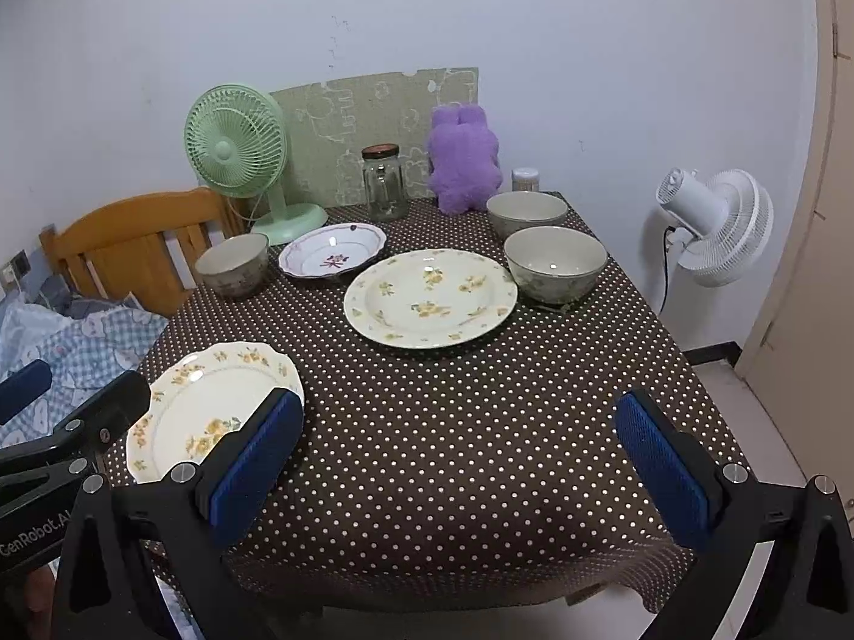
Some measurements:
- Would the claim 'the purple plush toy at (463, 148) sits to the left of the white fan at (724, 217) from the camera's view' be a mistake?
- no
- Drag the white fan at (724, 217) horizontally toward the nearest side edge of the frame. Which of its sides is at the back, left or right?
- left
- To get the green desk fan at (234, 126) out of the picture by the shortest sideways route, do I slide it left or right?
- left
- Which way would a fan aimed from the green desk fan at (234, 126) at the purple plush toy at (463, 148) push the air, right or left as seen by the camera?
- right
